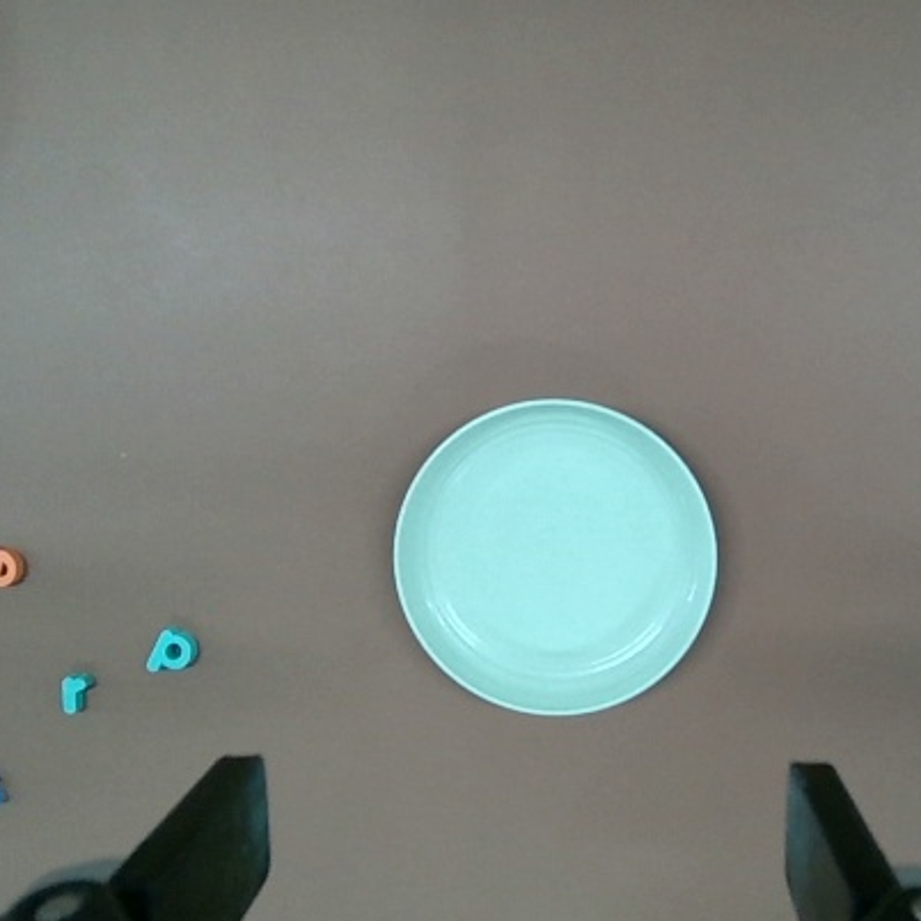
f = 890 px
What is the separation between the fingertips and the blue plate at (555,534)? Roughly is fine.
about 397mm
